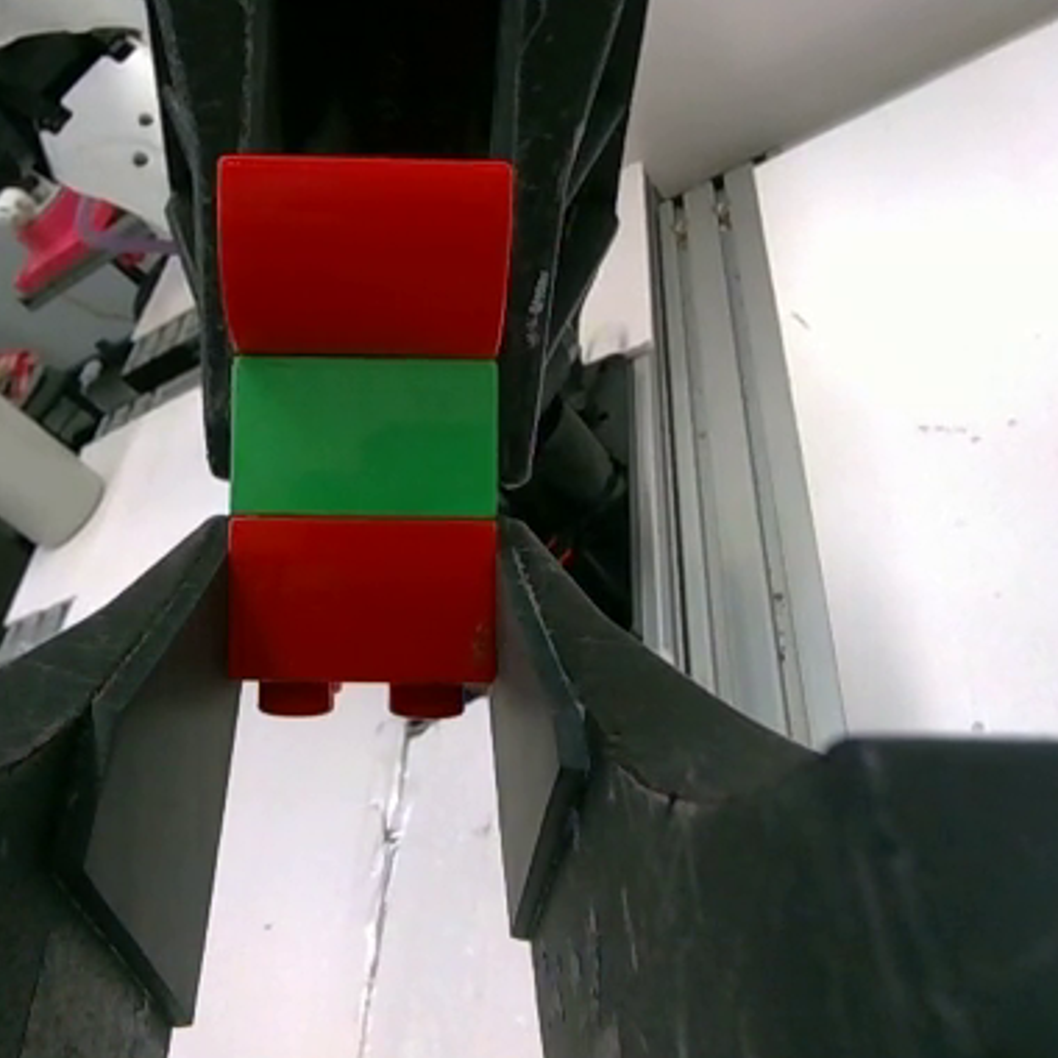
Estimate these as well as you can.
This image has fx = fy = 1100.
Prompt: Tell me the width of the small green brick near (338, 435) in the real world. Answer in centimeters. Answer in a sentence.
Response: The small green brick near (338, 435) has a width of 2 centimeters.

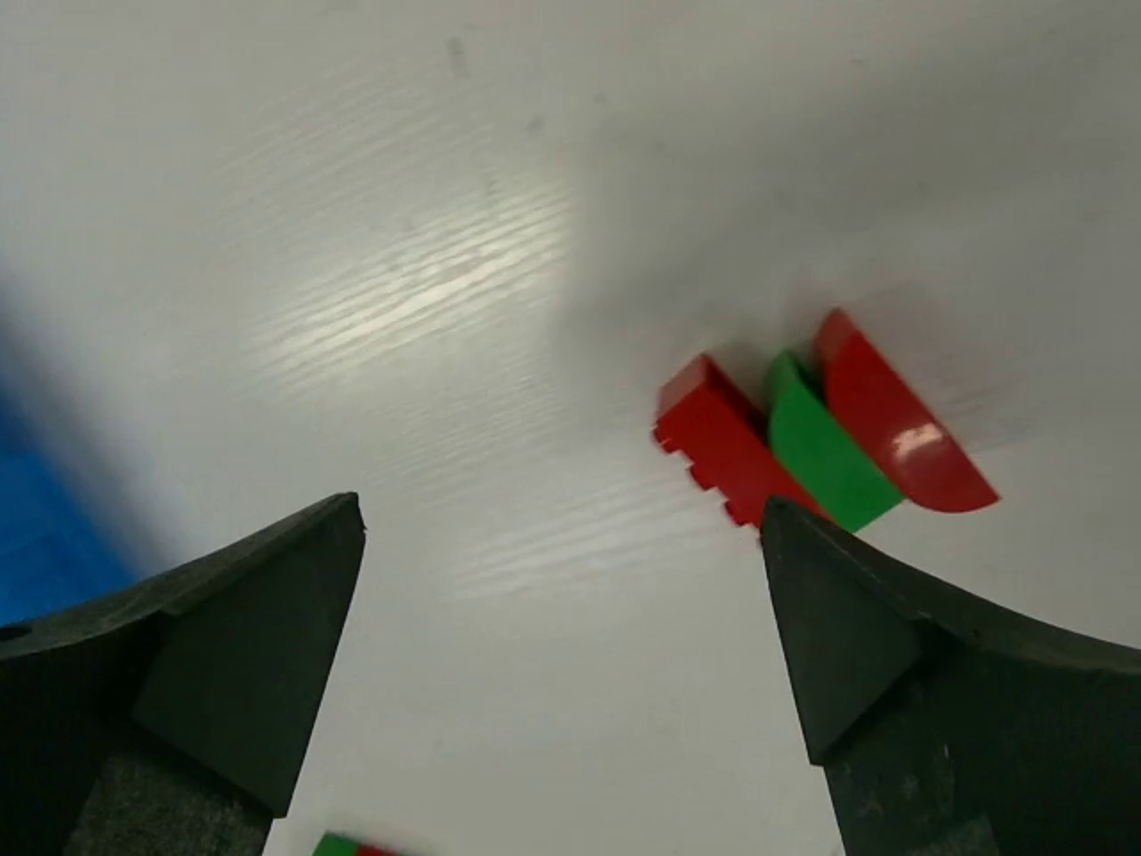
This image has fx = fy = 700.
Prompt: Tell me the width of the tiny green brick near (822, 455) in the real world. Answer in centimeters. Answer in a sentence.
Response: The tiny green brick near (822, 455) has a width of 2 centimeters.

